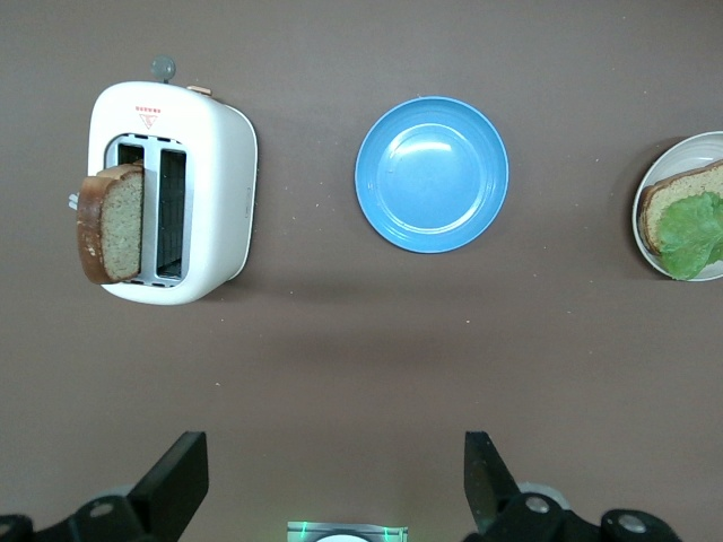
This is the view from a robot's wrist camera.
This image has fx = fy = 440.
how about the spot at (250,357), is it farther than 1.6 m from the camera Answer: No.
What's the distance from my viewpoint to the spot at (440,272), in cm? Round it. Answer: 62 cm from the camera.
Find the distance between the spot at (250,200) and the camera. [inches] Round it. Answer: 22 in or so.
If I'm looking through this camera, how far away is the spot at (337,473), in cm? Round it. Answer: 69 cm, roughly.
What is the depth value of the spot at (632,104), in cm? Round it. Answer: I'd estimate 57 cm.
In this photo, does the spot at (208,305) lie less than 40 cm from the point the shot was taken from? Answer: No.
